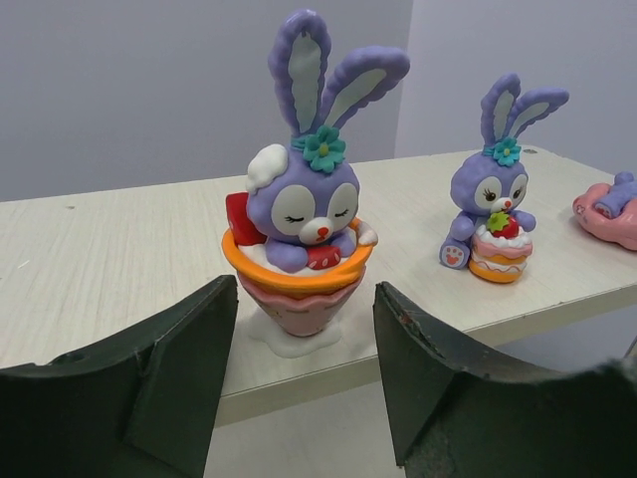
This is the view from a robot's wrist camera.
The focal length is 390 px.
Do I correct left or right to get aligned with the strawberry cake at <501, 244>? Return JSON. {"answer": "right"}
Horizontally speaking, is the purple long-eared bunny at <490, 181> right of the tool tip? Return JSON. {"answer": true}
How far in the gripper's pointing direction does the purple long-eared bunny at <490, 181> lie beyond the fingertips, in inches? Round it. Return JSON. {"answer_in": 2}
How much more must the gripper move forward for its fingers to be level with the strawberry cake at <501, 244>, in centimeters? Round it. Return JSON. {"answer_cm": 3}
